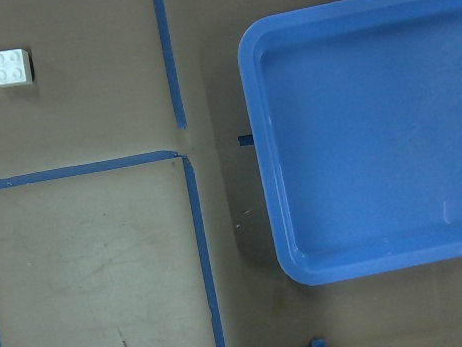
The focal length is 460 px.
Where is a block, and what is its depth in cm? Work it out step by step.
Location: (11, 64)
Edge pixels: (9, 51), (13, 86)
Apparent span = √((13 - 9)² + (86 - 51)²) = 35 px
Actual span ≈ 3.2 cm
Depth = focal length × actual span / apparent span = 460 × 3.2 / 35 = 42.1 cm
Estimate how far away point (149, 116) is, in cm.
45.1
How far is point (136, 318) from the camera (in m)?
0.482
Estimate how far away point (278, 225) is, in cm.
42.3
